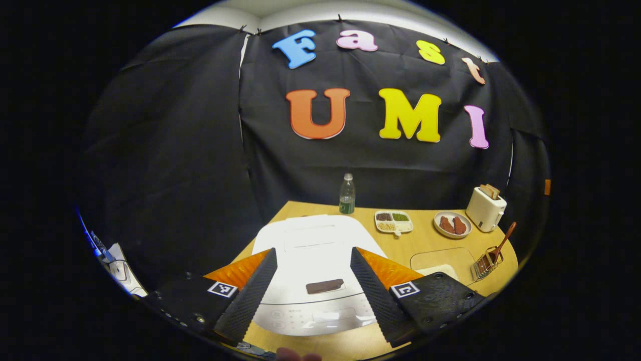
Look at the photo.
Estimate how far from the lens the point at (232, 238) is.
approx. 71.9 centimetres
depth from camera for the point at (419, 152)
approx. 65.1 centimetres
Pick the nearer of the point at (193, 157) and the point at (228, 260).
the point at (193, 157)
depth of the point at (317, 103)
approx. 67.1 centimetres
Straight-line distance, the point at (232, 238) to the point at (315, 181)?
approx. 57.2 centimetres
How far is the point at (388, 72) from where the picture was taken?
approx. 53.2 centimetres
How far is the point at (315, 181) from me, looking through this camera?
approx. 77.7 centimetres
